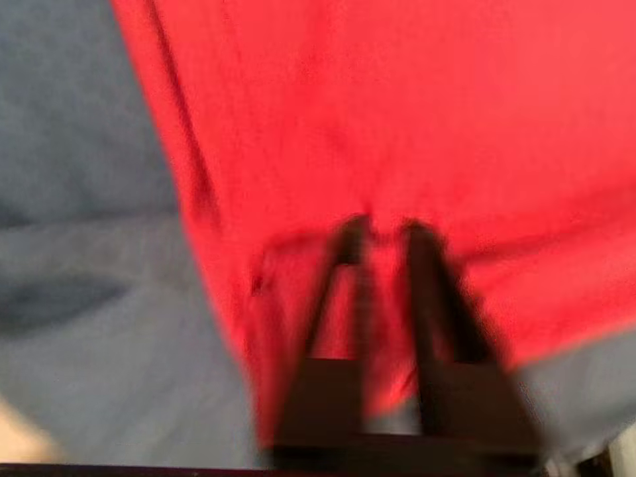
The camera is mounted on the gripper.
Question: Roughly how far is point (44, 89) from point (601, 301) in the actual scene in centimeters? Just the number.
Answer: 21.5

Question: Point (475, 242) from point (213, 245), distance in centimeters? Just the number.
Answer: 9.0

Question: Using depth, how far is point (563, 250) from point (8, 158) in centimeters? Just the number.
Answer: 19.8

